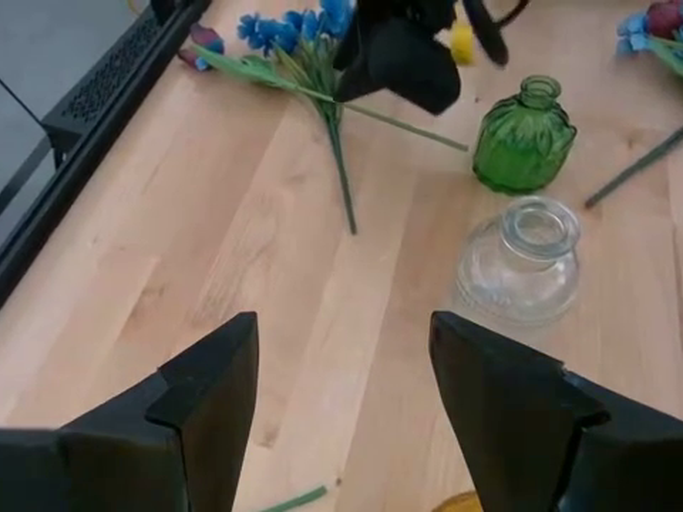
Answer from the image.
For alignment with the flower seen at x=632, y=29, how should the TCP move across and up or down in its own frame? right 26.1 cm / up 10.7 cm
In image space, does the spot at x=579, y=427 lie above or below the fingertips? below
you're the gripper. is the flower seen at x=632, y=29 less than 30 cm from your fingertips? no
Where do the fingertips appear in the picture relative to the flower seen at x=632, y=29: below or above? below
